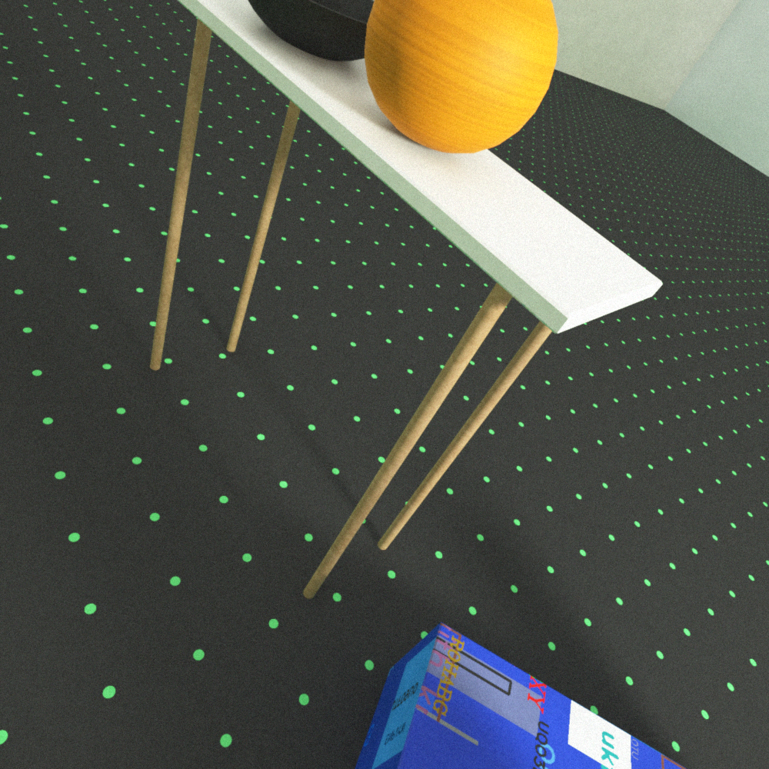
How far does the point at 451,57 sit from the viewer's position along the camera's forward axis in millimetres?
177

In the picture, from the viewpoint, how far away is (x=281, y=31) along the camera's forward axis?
0.241m

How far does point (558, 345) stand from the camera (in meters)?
0.681

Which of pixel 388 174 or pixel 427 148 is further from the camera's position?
pixel 427 148

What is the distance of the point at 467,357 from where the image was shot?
20.1 centimetres

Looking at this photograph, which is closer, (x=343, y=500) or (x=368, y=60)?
(x=368, y=60)

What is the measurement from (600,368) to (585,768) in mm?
505

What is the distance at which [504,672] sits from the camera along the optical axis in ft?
0.883

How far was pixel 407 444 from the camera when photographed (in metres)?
0.234

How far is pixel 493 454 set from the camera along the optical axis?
0.489 meters

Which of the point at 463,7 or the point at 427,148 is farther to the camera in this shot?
the point at 427,148

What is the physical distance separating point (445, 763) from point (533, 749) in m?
0.046

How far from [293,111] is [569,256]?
21.4 cm

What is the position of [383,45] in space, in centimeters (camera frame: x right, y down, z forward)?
(0.0, -11.7, 18.7)

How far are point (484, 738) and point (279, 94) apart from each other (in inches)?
38.46

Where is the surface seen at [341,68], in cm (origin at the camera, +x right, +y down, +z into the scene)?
(-2.1, -15.0, 25.7)

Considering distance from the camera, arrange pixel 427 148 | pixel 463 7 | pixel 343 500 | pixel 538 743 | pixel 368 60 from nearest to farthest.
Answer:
pixel 463 7, pixel 368 60, pixel 427 148, pixel 538 743, pixel 343 500

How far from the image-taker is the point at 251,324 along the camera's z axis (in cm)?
48.8

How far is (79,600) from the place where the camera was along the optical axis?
11.19 inches

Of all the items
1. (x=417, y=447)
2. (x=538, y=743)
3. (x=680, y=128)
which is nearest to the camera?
(x=538, y=743)

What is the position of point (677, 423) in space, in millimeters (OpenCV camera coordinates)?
(355, 47, 657)

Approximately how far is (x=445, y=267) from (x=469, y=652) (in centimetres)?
52.9

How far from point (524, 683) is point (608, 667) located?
5.85 inches
